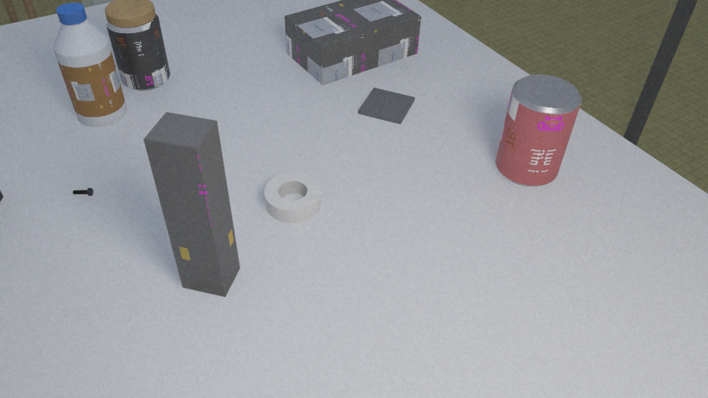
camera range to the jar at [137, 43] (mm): 792
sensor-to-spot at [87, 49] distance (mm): 717
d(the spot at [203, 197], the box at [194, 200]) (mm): 11
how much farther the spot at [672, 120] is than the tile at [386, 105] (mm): 1535
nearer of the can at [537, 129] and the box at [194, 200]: box
